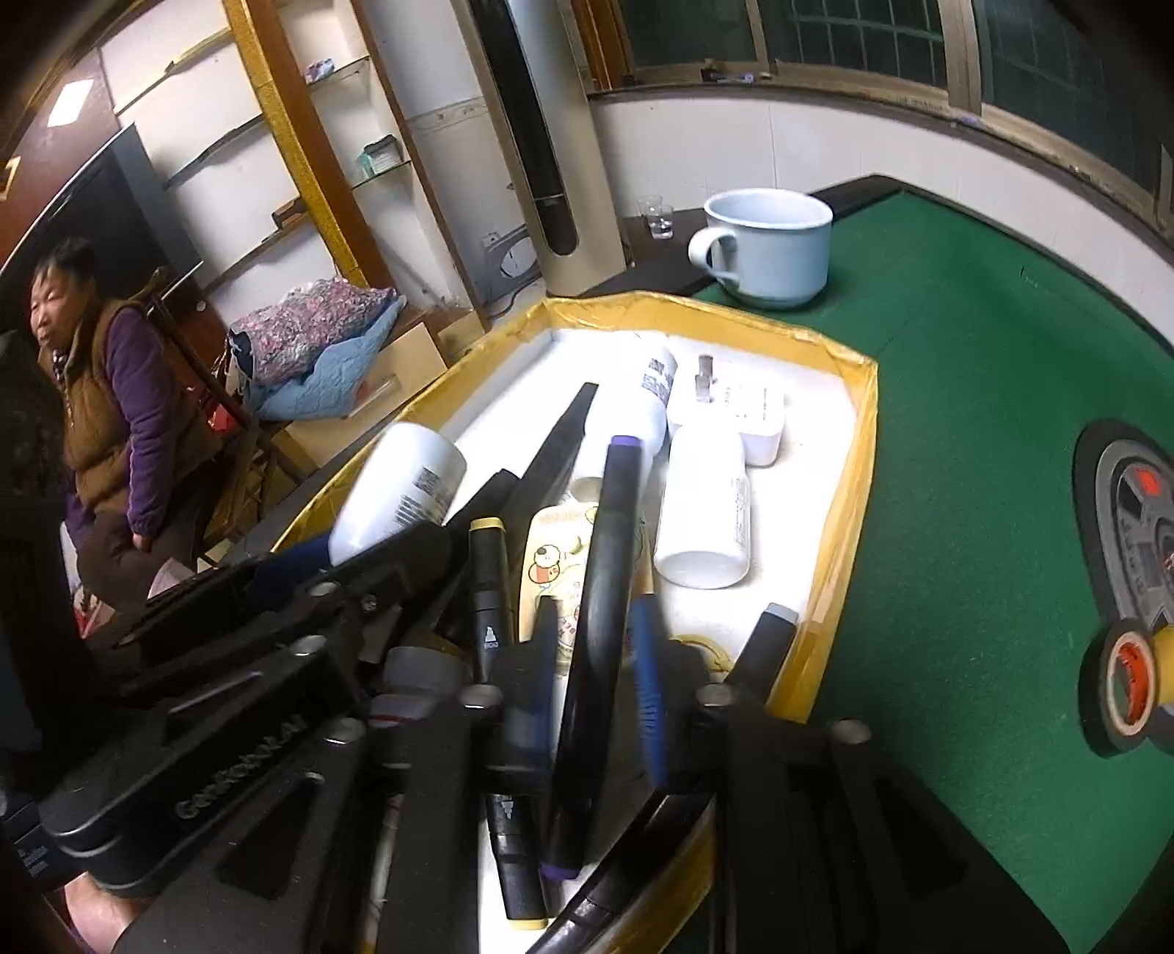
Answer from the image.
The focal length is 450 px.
[request] Suppose the black marker located at (580,759) stays put and the pale blue cup located at (768,240) gets nudged toward it. Seen from the camera, does the pale blue cup located at (768,240) slide right or left?
[reply] left
[request] If a laser pointer held at the black marker located at (580,759) put its dot on the pale blue cup located at (768,240), in which direction across the image was it shining, right or left?
[reply] right
[request] With a dark bar growing down from the image's top, would the white bottle located at (703,534) stay uncovered longer than the black marker located at (580,759)?
[reply] no
